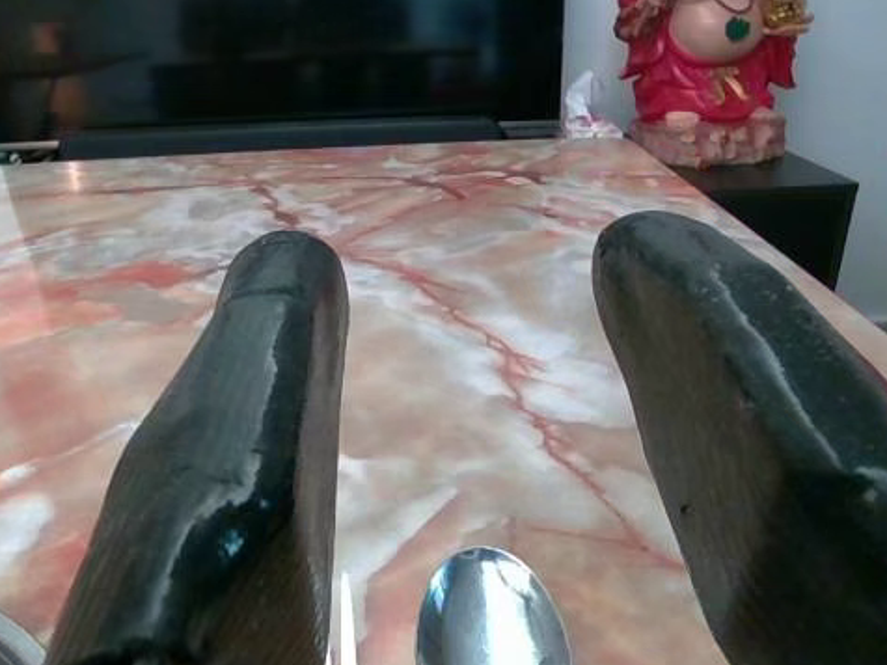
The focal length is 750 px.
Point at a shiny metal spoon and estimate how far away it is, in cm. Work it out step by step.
Location: (491, 636)
Edge pixels: (417, 658), (561, 621)
Span in pixels = sqrt((561 - 417)^2 + (658 - 621)^2) = 149 px
Real span: about 4.1 cm
Distance = focal length * real span / span in pixels = 750 * 4.1 / 149 = 20.6 cm
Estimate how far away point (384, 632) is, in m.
0.22
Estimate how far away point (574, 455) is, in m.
0.30
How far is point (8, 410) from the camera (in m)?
0.35
